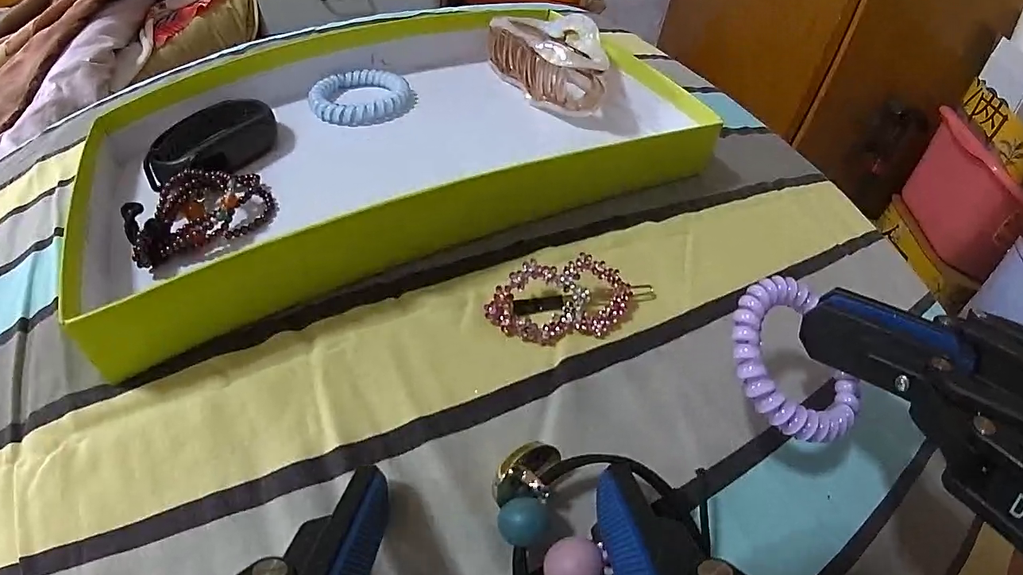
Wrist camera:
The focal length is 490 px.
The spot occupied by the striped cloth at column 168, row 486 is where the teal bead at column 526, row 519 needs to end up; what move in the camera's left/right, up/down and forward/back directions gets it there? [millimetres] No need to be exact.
left: 101 millimeters, then up: 1 millimeter, then forward: 3 millimeters
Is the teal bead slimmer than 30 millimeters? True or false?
true
